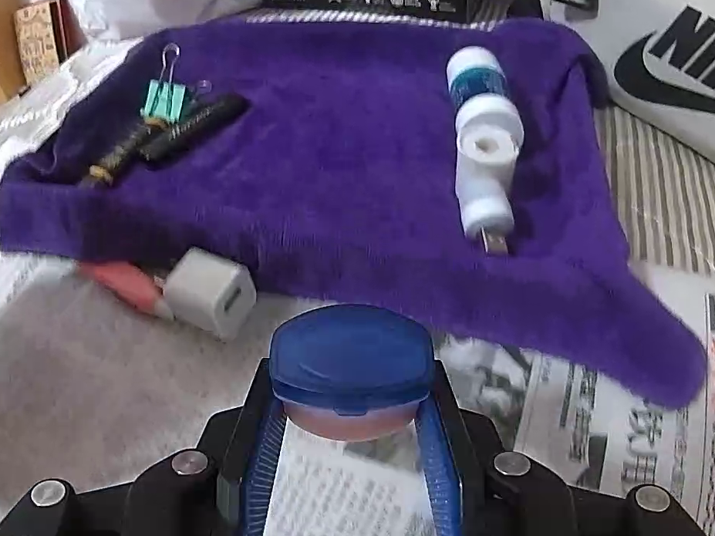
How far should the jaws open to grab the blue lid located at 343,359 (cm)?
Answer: 3.5
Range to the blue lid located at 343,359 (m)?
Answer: 0.096
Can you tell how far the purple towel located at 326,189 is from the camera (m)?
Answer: 0.249
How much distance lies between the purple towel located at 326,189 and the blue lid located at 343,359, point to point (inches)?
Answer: 6.4
